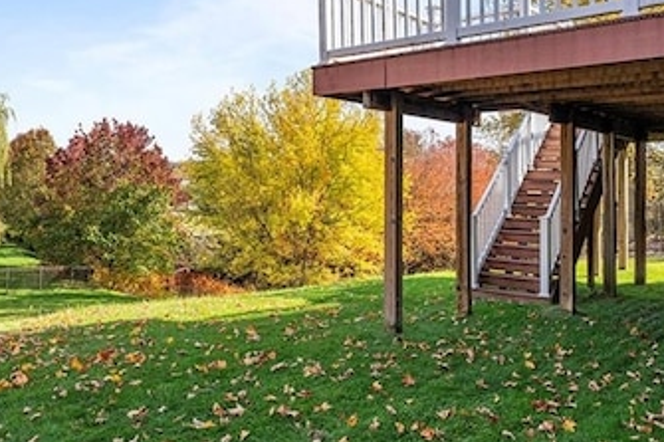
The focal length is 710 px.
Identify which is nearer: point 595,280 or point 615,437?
point 615,437

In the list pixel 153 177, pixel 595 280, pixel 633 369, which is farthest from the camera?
pixel 153 177

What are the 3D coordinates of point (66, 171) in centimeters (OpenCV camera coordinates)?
(-825, -155, 2118)

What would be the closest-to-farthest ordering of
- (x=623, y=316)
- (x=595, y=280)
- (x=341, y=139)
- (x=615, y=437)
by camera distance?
(x=615, y=437) < (x=623, y=316) < (x=595, y=280) < (x=341, y=139)

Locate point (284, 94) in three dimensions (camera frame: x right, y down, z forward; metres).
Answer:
(-1.20, -3.07, 17.39)

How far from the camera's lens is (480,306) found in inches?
346

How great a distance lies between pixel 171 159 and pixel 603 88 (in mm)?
18746

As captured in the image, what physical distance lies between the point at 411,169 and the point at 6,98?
40.1 ft

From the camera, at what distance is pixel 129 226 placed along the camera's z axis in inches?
771

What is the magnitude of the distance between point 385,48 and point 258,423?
149 inches

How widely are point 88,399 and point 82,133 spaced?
18427 millimetres

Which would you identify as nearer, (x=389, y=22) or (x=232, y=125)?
(x=389, y=22)

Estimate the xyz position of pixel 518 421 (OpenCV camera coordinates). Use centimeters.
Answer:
(117, 129, 481)

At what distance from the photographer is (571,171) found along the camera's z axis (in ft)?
27.2

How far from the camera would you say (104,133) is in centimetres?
2188

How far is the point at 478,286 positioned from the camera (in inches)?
376

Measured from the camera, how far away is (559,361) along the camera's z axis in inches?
250

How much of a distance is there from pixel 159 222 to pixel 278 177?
467 cm

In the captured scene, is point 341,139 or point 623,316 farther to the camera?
point 341,139

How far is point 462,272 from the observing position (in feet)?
27.1

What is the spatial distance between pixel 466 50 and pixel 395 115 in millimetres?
1207

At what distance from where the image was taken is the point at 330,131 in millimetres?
17188

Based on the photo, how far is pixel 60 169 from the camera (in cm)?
2141
